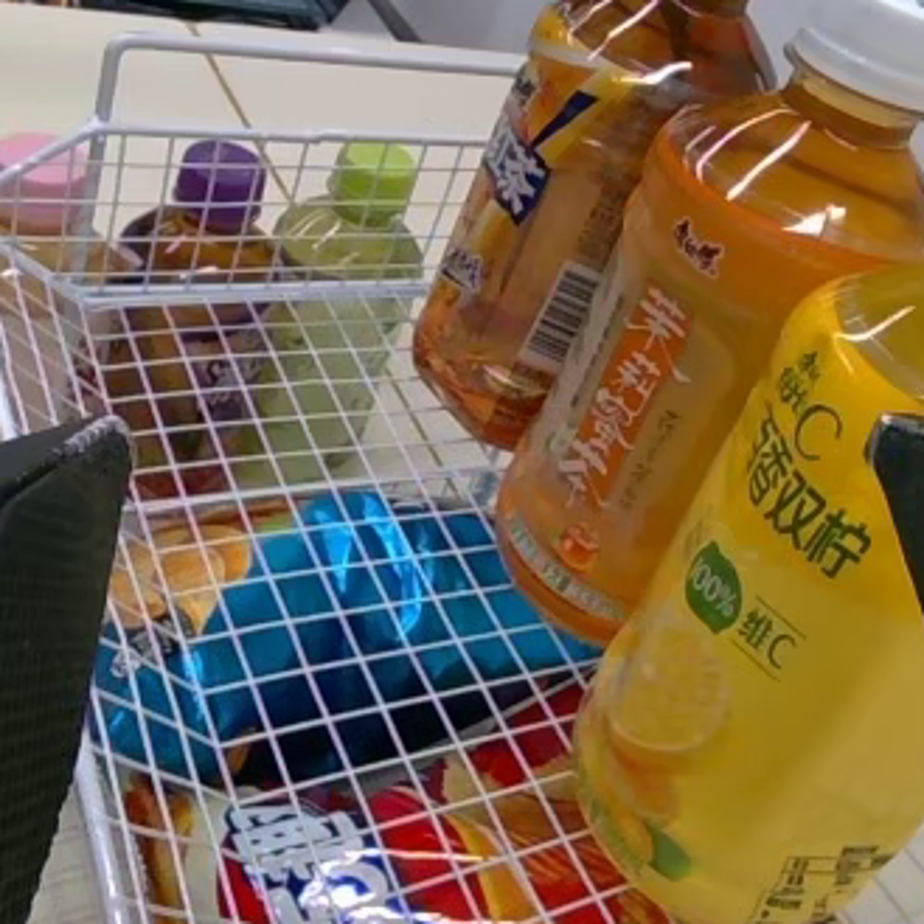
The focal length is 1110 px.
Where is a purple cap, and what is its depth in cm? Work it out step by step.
Location: (217, 186)
Edge pixels: (179, 176), (261, 192)
Apparent size = sqrt((261 - 179)^2 + (192 - 176)^2) = 84 px
True size: about 3.1 cm
Depth = focal length * true size / apparent size = 1110 * 3.1 / 84 = 41.0 cm
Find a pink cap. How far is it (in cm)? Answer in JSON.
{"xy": [63, 172], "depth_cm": 32.4}
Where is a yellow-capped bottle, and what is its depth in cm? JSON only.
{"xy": [768, 742], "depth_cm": 20.8}
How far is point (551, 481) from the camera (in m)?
0.279
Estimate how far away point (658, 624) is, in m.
0.228
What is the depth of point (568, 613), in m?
0.295
